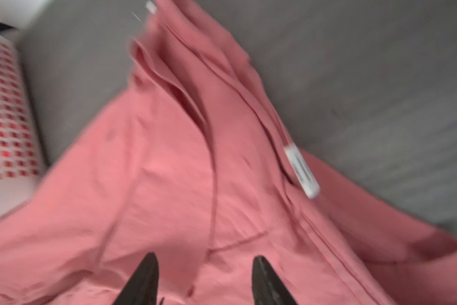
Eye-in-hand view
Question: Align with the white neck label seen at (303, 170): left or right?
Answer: right

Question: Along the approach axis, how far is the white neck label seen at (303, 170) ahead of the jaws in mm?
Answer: 62

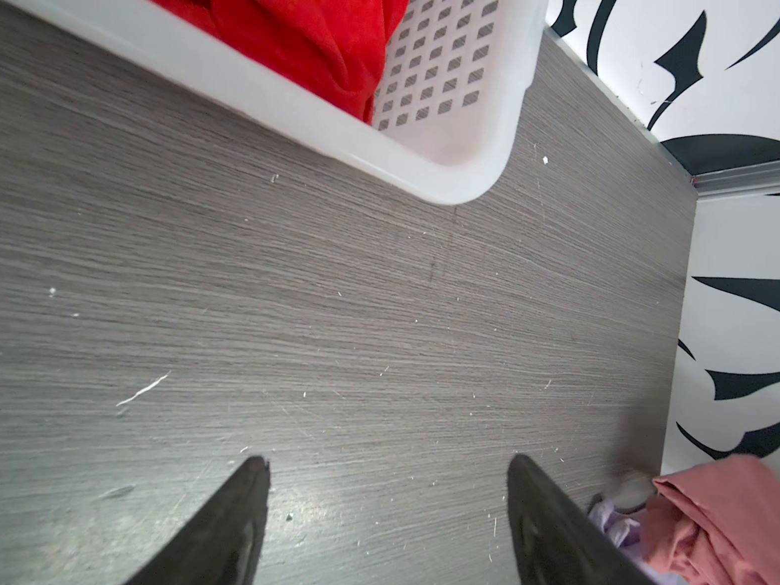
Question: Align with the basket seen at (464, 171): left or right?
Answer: right

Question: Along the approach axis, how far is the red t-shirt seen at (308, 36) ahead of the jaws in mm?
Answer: 126

